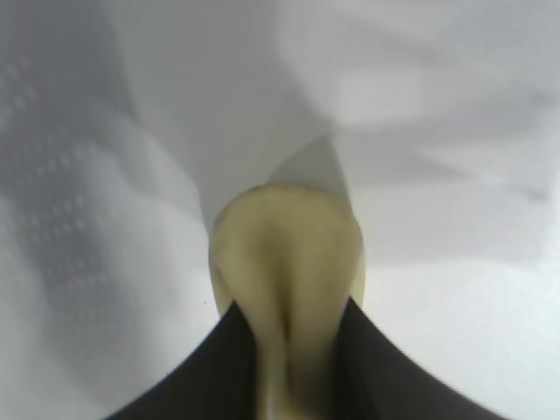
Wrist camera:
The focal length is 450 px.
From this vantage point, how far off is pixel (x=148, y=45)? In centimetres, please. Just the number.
13.8
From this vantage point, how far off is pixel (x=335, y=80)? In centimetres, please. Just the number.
13.2
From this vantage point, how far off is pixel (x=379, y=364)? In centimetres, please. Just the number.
7.9
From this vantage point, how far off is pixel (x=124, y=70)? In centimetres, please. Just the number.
14.3
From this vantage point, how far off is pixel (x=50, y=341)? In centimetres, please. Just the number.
19.9
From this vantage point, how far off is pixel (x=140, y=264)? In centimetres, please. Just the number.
17.2
